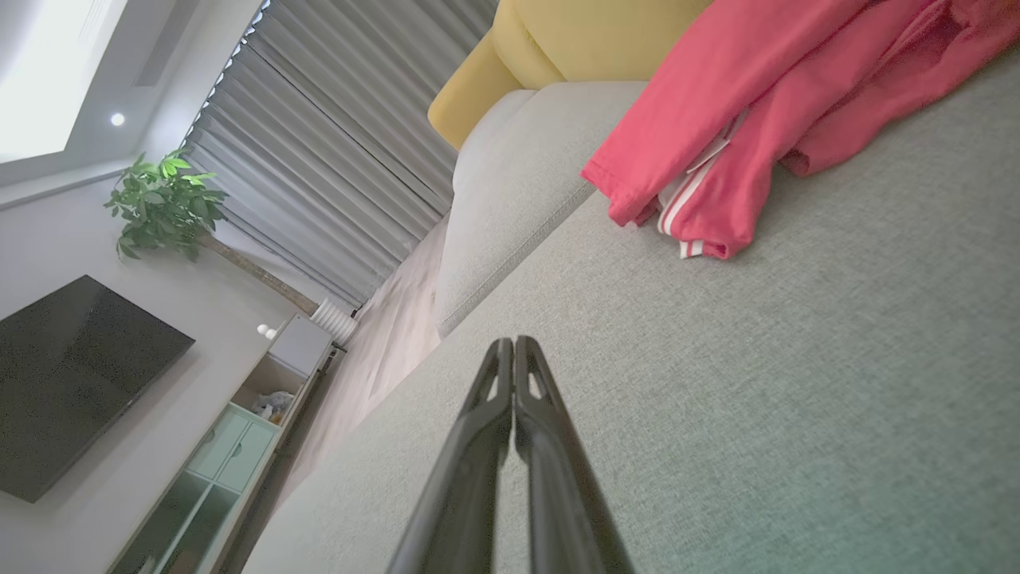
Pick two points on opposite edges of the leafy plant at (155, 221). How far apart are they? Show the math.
Physical size ≈ 75.0 cm
Endpoints: (129, 257), (192, 171)
Size in pixels = √((192 − 129)² + (257 − 171)²) = 107 px
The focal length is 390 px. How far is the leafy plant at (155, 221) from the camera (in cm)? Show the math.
Distance from the camera = focal length × physical size ÷ size in pixels = 390 × 75.0 ÷ 107 = 273.4 cm
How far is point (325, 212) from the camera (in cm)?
359.3
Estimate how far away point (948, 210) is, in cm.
13.7
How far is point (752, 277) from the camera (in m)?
0.183
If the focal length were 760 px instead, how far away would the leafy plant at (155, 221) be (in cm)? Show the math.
Distance from the camera = focal length × physical size ÷ size in pixels = 760 × 75.0 ÷ 107 = 532.7 cm
